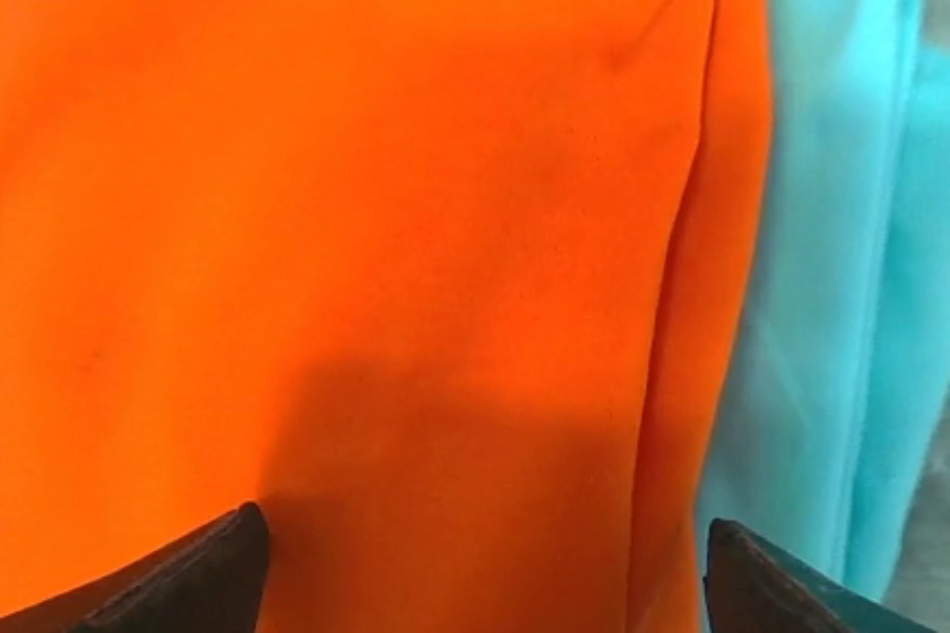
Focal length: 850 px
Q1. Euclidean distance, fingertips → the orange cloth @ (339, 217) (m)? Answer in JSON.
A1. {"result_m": 0.063}

